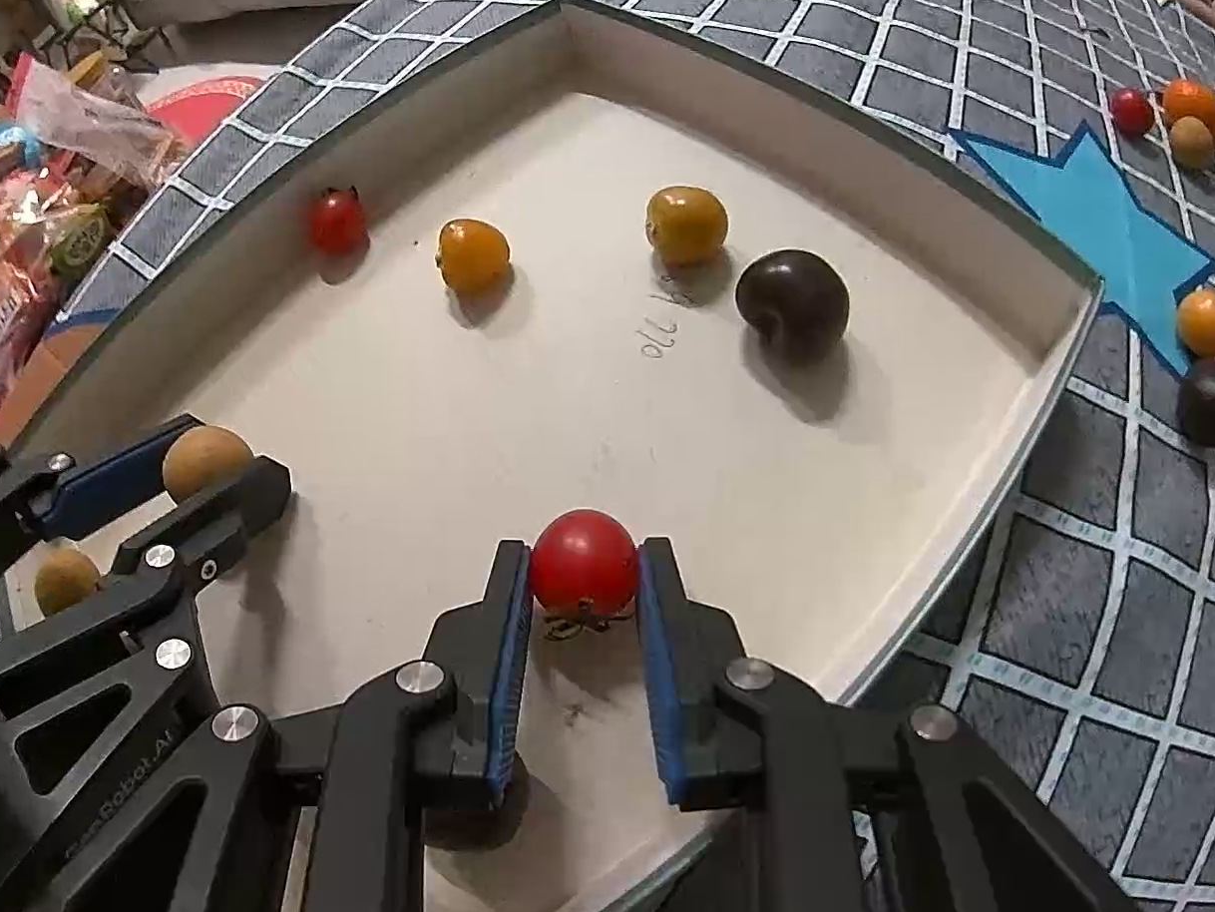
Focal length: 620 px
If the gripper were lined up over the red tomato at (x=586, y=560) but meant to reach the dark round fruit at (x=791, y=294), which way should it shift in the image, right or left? right
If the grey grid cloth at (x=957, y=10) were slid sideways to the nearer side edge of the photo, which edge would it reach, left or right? right
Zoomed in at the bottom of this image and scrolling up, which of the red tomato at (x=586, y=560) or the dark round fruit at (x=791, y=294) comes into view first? the red tomato
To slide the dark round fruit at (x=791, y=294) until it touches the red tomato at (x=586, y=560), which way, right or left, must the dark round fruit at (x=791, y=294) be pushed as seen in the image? left
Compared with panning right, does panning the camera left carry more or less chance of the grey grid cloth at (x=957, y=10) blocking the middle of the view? less
